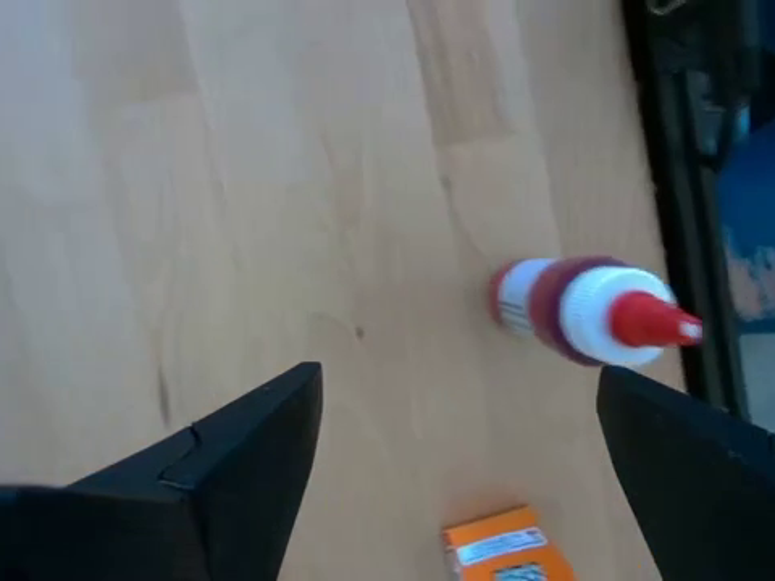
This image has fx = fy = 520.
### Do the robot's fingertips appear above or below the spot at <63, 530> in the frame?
The robot's fingertips appear above the spot at <63, 530> in the frame.

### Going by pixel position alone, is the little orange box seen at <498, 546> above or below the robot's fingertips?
The little orange box seen at <498, 546> appears below the robot's fingertips in the image.

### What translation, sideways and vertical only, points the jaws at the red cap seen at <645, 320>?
Roughly 4.8 centimeters right and 0.6 centimeters up.

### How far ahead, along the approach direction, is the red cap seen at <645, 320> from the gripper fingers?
About 2.3 centimeters, forward only.

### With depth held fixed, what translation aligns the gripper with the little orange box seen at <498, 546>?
I'd say 2.5 centimeters right and 11.3 centimeters down.

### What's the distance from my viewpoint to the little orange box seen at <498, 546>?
It's 21.2 centimeters away.

